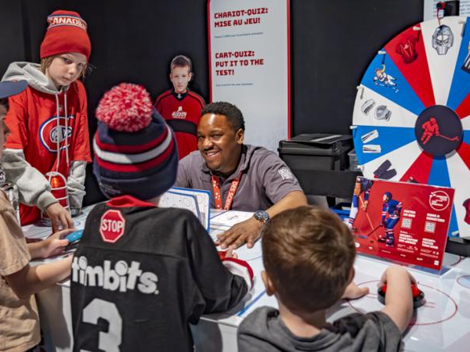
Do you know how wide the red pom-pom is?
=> 13 cm
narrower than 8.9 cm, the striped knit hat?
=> no
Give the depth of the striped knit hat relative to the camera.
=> 148 cm
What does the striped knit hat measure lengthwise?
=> 28 cm
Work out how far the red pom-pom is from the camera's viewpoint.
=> 146 cm
